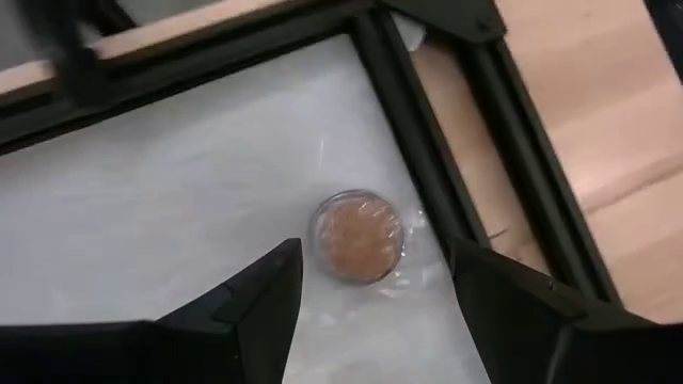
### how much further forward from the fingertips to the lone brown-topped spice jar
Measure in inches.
1.4 inches

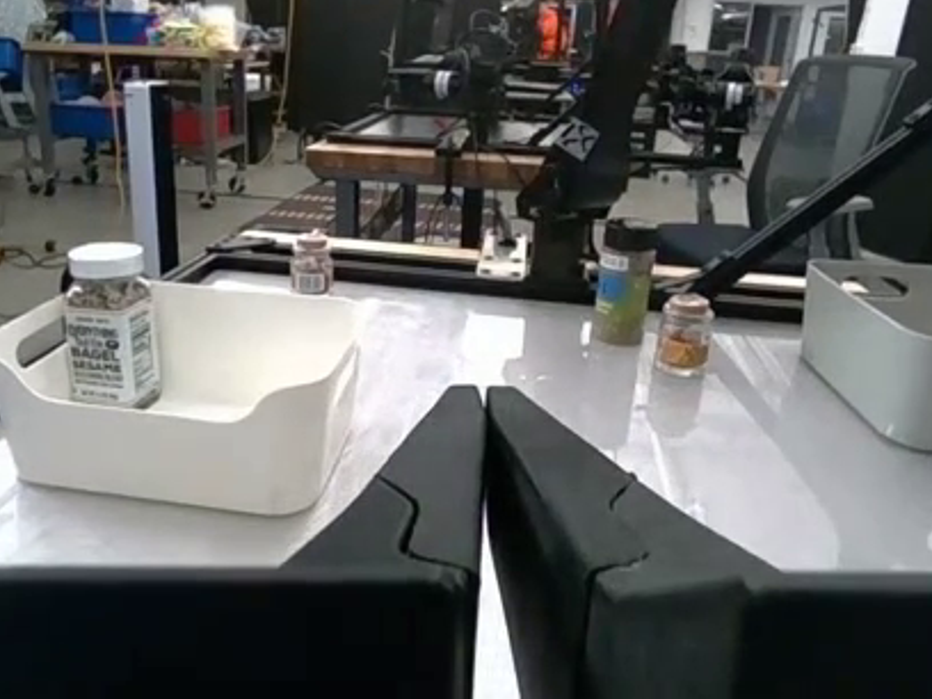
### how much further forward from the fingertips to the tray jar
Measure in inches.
9.8 inches

